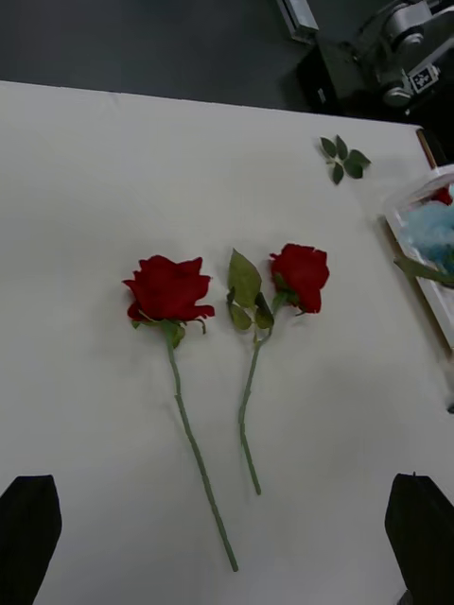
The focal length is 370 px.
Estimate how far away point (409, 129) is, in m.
0.92
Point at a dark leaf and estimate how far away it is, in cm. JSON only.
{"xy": [326, 146], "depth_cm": 67.2}
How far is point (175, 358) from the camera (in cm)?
40.1
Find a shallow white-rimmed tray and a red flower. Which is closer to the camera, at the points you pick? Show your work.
Shallow white-rimmed tray: pixel (396, 211), depth: about 67.5 cm
Red flower: pixel (303, 271), depth: about 46.4 cm
Depths: 46.4 < 67.5
Closer: red flower
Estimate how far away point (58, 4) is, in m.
1.41
